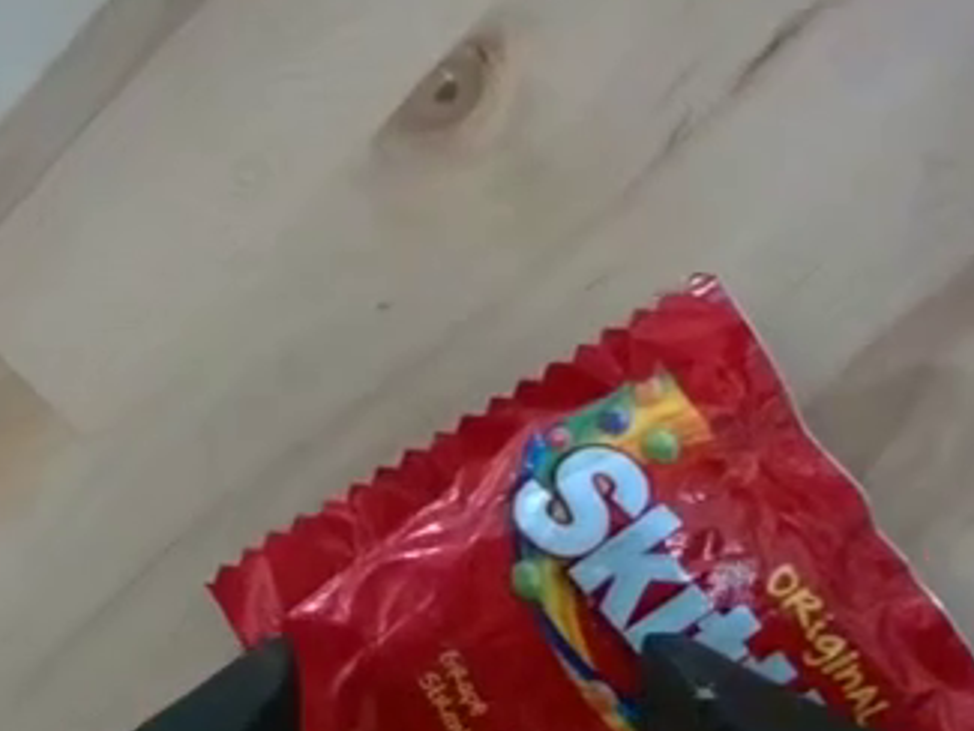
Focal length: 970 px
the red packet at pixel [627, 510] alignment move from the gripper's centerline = right: 1.7cm / up: 1.8cm
